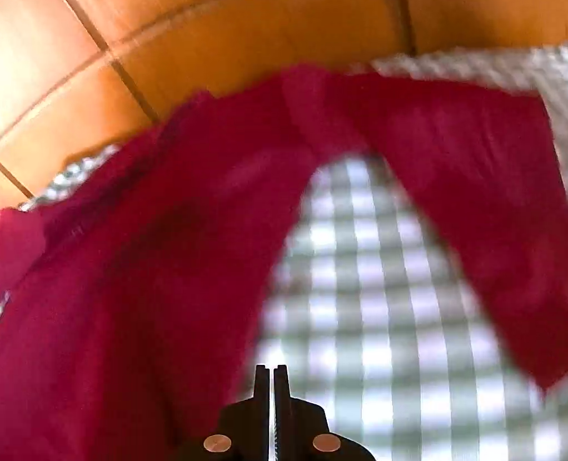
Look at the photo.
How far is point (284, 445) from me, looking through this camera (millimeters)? 73 millimeters
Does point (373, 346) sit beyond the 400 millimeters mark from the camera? nope
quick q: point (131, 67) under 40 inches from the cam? yep
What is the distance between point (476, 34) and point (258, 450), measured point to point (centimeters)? 59.7 centimeters
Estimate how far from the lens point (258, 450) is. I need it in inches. 2.8 inches
